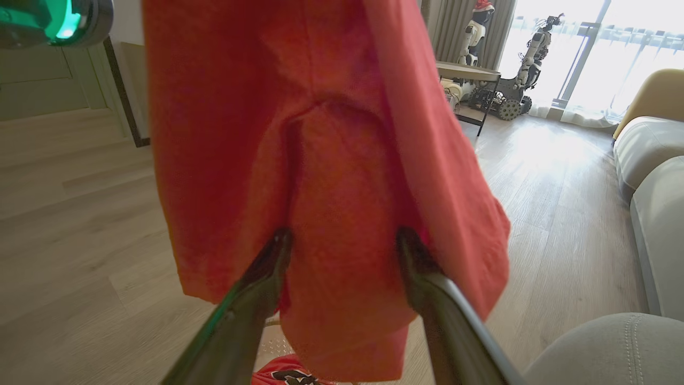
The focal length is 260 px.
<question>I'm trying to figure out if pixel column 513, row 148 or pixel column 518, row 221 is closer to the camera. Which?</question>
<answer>Pixel column 518, row 221 is in front.</answer>
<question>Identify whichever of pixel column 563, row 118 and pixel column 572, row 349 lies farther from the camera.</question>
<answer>pixel column 563, row 118</answer>
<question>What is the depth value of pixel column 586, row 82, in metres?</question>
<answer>Close to 2.77 m.</answer>
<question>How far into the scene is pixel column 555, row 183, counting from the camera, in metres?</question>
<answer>That's 1.45 m.</answer>
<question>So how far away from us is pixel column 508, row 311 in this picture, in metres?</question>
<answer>Around 0.71 m.</answer>
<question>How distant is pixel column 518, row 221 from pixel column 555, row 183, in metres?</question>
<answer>Looks like 0.59 m.</answer>
